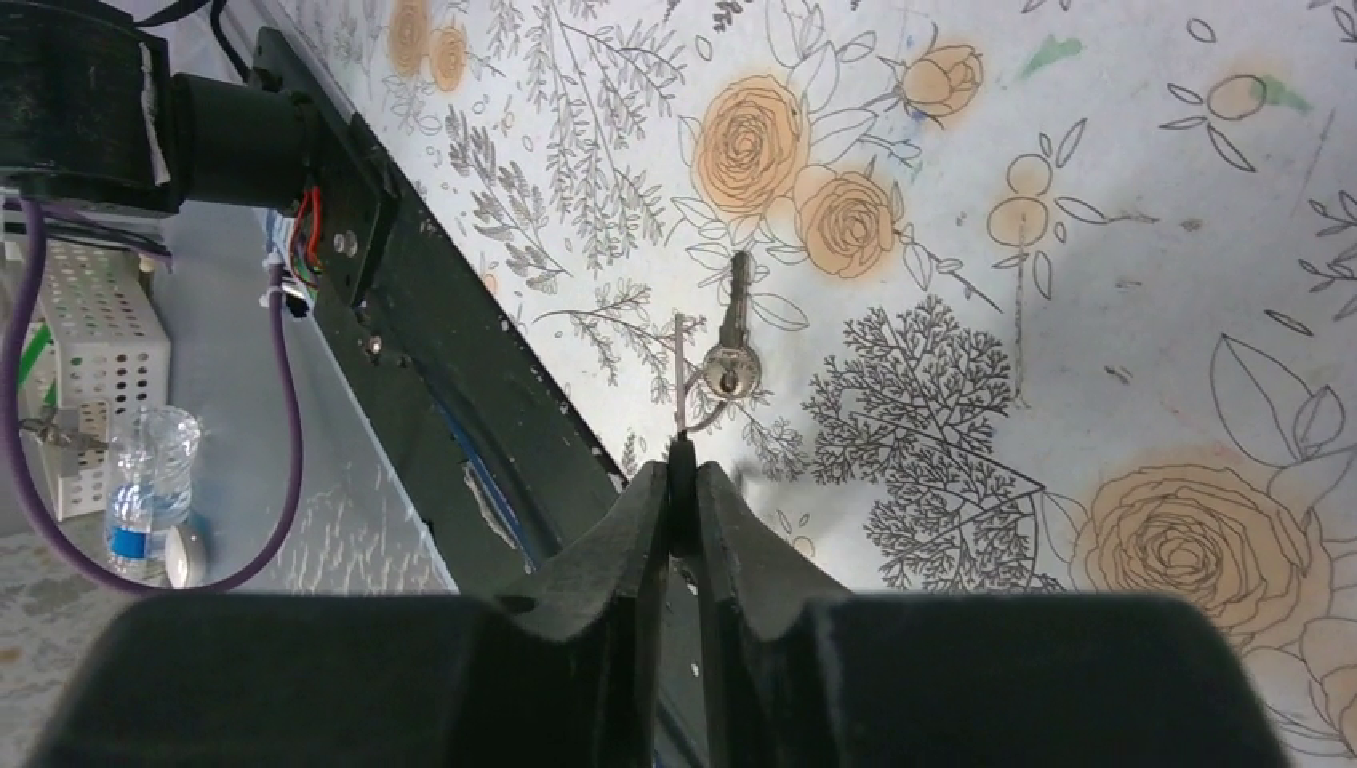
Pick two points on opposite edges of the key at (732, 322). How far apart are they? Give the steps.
Real size ≈ 4.1 cm
Edge pixels: (732, 260), (732, 399)
Size in pixels = 399 - 260 = 139 px
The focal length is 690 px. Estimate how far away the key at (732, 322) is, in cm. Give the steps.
Depth = focal length × real size / size in pixels = 690 × 4.1 / 139 = 20.4 cm
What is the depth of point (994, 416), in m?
0.159
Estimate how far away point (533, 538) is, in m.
0.280
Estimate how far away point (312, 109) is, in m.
0.368
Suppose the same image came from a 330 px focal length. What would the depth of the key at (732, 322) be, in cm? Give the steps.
Depth = focal length × real size / size in pixels = 330 × 4.1 / 139 = 9.7 cm
